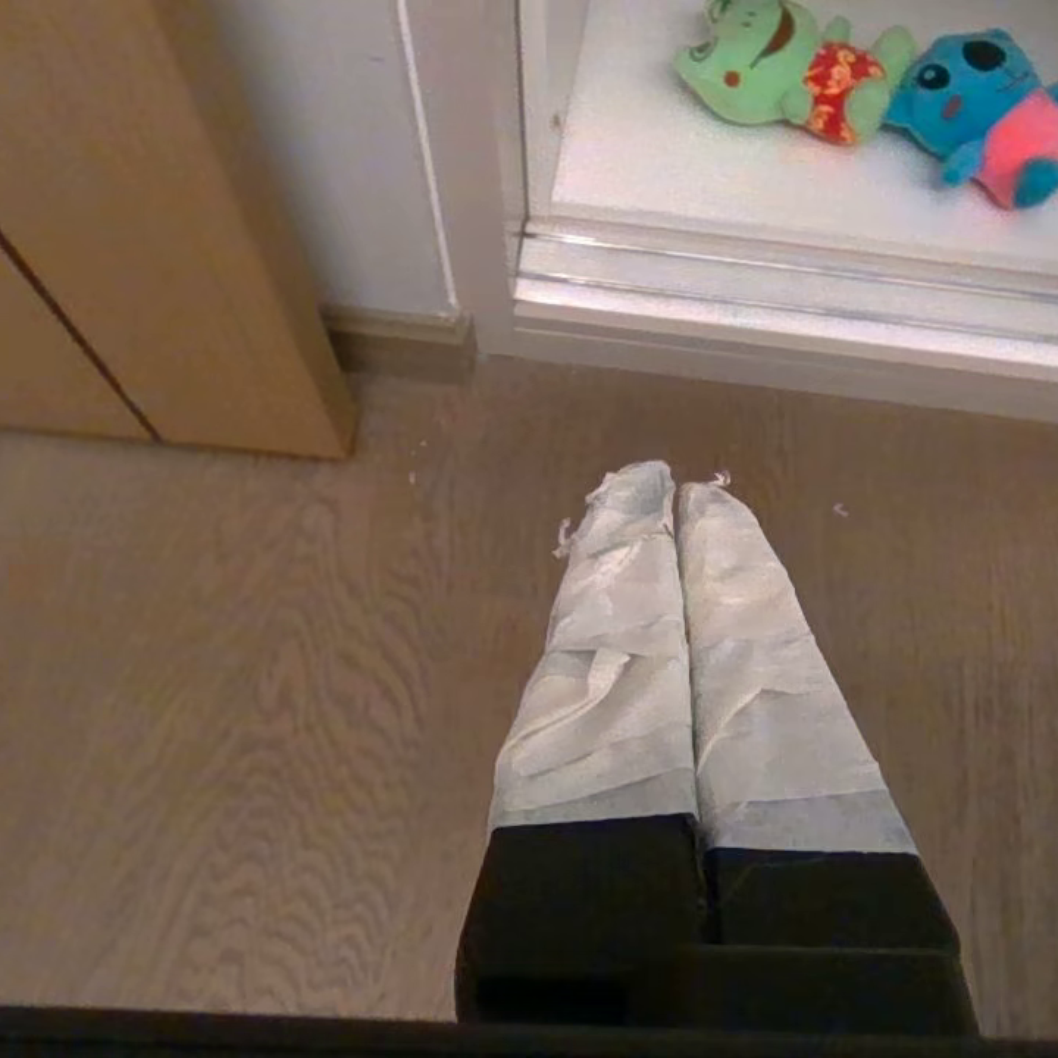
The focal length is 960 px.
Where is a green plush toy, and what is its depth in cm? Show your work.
Pixel: (772, 71)
Edge pixels: (696, 45), (890, 92)
Apparent size = √((890 − 696)² + (92 − 45)²) = 200 px
Physical size ≈ 17.5 cm
Distance from the camera = focal length × physical size ÷ apparent size = 960 × 17.5 ÷ 200 = 84.0 cm
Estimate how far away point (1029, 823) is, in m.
0.722
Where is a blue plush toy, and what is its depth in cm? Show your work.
Pixel: (980, 112)
Edge pixels: (960, 182), (1032, 64)
Apparent size = √((1032 − 960)² + (182 − 64)²) = 138 px
Physical size ≈ 11.9 cm
Distance from the camera = focal length × physical size ÷ apparent size = 960 × 11.9 ÷ 138 = 82.8 cm
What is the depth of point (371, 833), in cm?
71.2
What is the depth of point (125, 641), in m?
0.768
